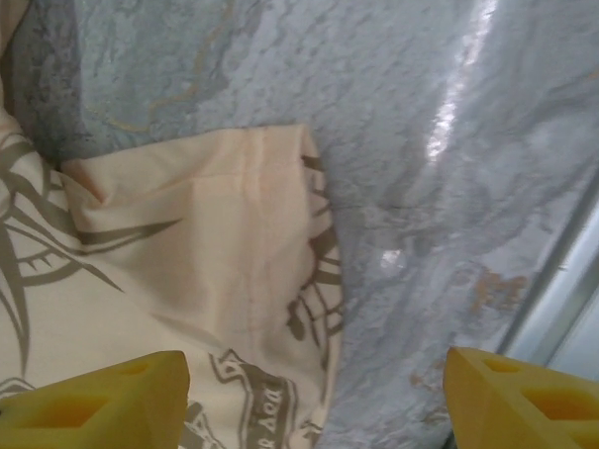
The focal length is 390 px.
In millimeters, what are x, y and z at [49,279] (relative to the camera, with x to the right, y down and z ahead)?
(-78, 17, 122)

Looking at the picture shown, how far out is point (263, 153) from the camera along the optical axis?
106 millimetres

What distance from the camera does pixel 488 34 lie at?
9.4 cm

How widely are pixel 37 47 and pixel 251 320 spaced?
0.096m

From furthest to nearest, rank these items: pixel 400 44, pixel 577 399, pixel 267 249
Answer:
1. pixel 267 249
2. pixel 400 44
3. pixel 577 399

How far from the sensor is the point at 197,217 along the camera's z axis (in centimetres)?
11.5

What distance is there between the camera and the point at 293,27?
94mm

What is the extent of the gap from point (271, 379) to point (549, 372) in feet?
0.304

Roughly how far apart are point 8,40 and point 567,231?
16.2cm

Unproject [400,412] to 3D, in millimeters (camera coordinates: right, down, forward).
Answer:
(39, 72, 147)

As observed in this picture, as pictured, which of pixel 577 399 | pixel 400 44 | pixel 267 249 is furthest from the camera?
pixel 267 249

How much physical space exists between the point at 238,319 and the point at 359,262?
0.143ft

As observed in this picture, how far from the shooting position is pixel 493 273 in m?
0.122

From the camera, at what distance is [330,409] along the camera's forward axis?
14.7cm

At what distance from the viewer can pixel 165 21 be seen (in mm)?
94

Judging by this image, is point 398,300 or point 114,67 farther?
point 398,300

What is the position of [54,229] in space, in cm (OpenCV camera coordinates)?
(-6.5, 0.1, 10.4)

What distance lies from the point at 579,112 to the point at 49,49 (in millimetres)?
138

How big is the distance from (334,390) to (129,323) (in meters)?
0.076

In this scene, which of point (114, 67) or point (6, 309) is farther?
point (6, 309)

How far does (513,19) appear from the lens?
0.305ft

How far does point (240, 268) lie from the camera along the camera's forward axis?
12.1cm
